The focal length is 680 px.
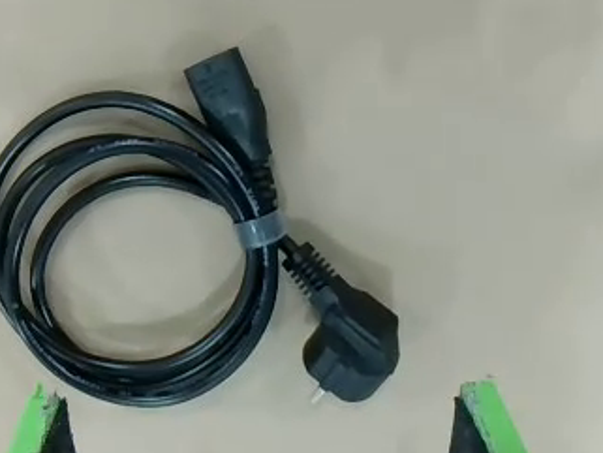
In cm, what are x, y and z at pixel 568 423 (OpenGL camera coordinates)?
(14.3, -10.4, -33.4)

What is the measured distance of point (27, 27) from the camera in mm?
255

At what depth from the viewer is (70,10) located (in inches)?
10.04

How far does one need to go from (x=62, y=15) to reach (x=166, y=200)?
0.088 m

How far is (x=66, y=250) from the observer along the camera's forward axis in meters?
0.282

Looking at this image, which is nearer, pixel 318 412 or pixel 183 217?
pixel 183 217

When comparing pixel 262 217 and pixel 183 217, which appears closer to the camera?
pixel 262 217

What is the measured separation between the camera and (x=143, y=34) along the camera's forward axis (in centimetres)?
26.1

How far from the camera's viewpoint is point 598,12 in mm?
277

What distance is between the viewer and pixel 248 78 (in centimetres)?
25.8

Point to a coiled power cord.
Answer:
(134,241)

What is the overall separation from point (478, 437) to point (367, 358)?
0.503 feet

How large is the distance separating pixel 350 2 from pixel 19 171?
154 millimetres

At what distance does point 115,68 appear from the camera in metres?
0.264

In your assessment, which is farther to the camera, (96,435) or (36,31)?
(96,435)

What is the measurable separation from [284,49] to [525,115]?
109 mm

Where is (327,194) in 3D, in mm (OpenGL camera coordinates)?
(11, 13, -287)

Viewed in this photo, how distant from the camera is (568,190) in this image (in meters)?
0.298
